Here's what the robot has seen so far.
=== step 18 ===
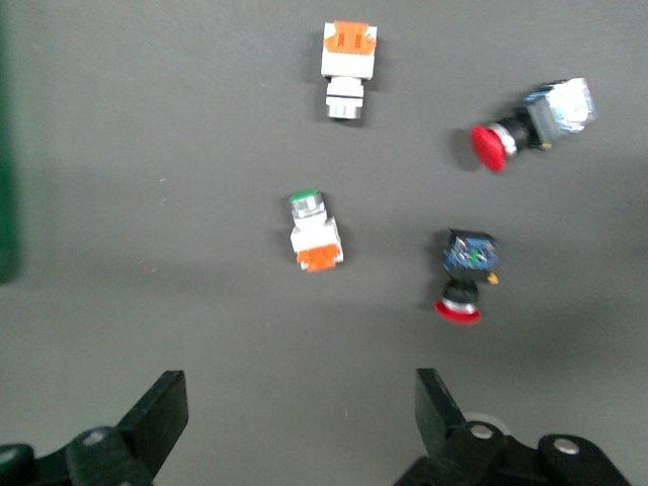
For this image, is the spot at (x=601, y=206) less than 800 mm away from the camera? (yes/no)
yes

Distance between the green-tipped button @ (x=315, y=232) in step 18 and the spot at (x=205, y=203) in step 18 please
103 mm

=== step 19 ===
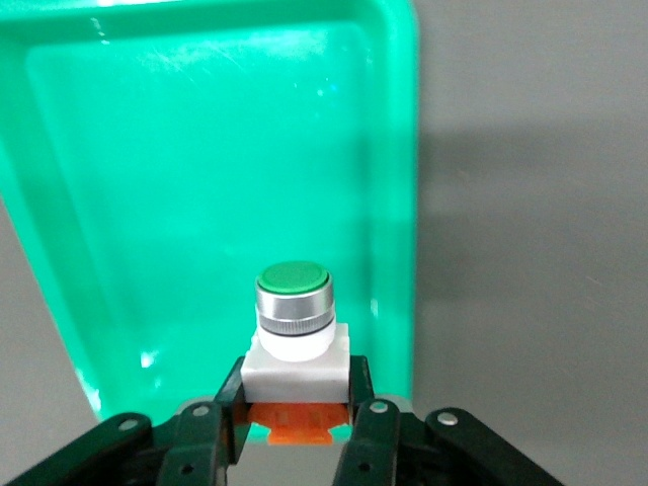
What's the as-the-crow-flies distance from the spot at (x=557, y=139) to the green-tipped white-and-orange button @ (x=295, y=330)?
212 mm

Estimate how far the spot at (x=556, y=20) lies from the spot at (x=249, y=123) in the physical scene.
186 mm

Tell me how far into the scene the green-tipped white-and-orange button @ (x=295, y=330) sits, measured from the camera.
133 mm

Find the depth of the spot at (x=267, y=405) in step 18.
412 mm

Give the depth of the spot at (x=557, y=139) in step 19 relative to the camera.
242 mm

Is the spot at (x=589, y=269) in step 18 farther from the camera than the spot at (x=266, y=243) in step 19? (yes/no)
yes

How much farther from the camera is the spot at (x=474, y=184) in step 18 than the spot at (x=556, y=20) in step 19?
110 mm

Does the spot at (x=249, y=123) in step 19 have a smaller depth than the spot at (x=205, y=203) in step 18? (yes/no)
yes

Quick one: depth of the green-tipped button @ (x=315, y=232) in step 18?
318 mm

